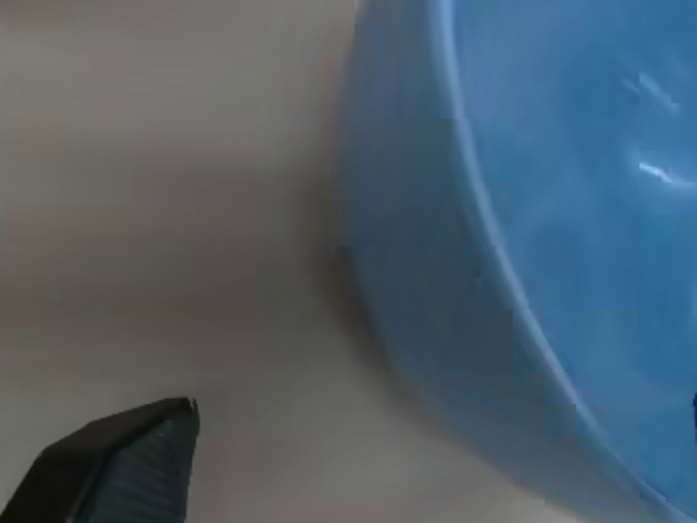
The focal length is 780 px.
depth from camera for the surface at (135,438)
The depth is 3.2 in.
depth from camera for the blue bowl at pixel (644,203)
The depth is 8.0 in.
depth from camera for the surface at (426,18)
The depth is 3.8 in.
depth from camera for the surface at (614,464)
The depth is 3.8 in.
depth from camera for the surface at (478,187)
The depth is 3.6 in.
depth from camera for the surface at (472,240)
The depth is 3.7 in.
